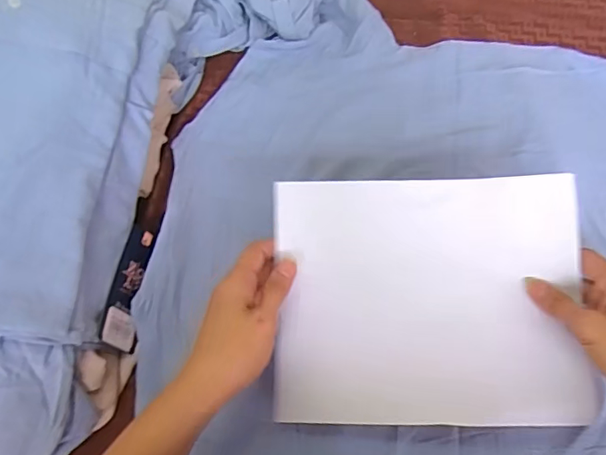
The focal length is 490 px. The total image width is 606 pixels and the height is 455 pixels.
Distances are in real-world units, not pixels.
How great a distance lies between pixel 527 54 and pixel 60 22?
511 millimetres

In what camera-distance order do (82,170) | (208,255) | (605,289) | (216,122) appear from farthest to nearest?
1. (216,122)
2. (208,255)
3. (82,170)
4. (605,289)

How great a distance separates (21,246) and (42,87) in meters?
0.132

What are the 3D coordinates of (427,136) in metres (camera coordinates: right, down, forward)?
(0.142, -0.104, 0.549)

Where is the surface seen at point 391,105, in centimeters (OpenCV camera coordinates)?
(10.4, -14.3, 56.8)

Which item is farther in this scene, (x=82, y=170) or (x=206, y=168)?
(x=206, y=168)

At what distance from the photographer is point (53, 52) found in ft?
1.376

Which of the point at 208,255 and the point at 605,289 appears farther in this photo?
the point at 208,255

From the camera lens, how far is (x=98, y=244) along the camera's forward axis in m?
0.437

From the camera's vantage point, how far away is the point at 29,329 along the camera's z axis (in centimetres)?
38.0

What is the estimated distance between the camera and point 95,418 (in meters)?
0.431

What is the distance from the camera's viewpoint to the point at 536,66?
58.1cm

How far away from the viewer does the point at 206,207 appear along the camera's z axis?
525mm

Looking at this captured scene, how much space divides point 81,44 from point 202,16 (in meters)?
0.179

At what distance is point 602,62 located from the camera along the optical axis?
1.857 feet

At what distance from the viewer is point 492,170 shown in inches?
20.36

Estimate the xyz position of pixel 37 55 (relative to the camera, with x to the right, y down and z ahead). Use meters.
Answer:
(-0.220, -0.143, 0.415)

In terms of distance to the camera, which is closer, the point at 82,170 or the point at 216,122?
the point at 82,170

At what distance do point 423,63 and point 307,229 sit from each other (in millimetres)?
299

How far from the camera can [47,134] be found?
0.409 metres

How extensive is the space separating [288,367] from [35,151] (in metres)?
0.273

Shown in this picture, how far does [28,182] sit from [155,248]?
5.15 inches

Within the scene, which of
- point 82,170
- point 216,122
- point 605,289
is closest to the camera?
point 605,289
